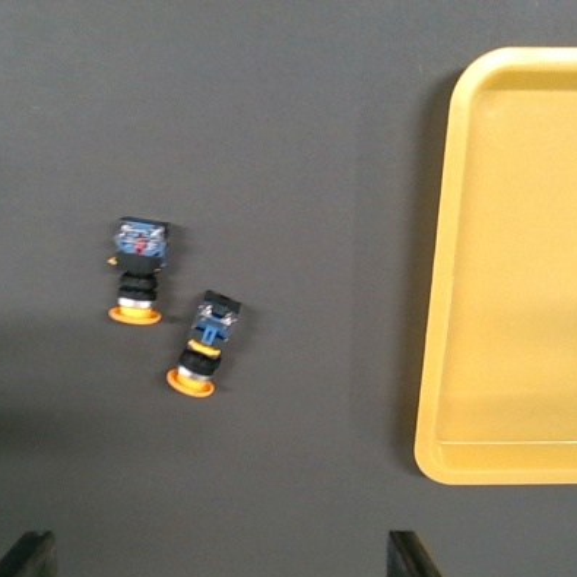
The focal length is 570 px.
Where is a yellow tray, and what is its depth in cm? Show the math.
Pixel: (567, 368)
Opposite edges: (563, 48), (563, 482)
Apparent size = 482 - 48 = 434 px
Real size ≈ 33.7 cm
Depth = focal length · real size / apparent size = 570 · 33.7 / 434 = 44.3 cm
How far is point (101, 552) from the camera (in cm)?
54.2
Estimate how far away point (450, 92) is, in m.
0.41
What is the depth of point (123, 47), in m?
0.40
